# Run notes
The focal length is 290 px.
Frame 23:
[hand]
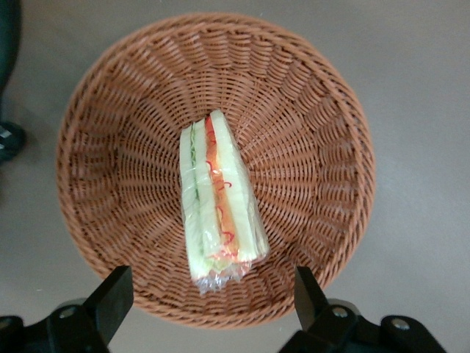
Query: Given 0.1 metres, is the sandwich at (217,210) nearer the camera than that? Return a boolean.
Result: False
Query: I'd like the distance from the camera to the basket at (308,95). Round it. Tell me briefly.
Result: The basket at (308,95) sits about 0.26 metres away.
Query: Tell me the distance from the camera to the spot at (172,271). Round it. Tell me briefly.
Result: Approximately 0.32 metres.
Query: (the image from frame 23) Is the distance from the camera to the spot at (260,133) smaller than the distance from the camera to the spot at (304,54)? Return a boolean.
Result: False
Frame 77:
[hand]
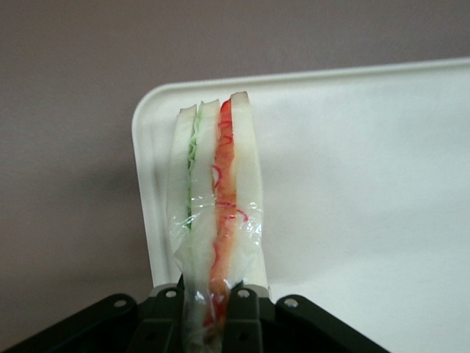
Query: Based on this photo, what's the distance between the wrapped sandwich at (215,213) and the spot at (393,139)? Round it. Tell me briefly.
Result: Somewhere around 0.16 metres.
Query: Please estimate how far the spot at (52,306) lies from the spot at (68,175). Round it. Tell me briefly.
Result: Best guess: 0.13 metres.
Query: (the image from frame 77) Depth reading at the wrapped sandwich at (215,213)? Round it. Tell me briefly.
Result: About 0.13 metres.
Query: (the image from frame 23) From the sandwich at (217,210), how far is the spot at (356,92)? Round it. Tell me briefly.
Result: Roughly 0.20 metres in a straight line.
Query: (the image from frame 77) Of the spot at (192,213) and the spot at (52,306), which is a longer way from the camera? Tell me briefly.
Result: I'd go with the spot at (52,306).
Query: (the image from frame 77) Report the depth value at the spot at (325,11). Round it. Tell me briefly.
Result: It's about 0.21 metres away.
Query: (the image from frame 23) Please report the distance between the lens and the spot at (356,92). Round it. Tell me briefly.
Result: Close to 0.29 metres.
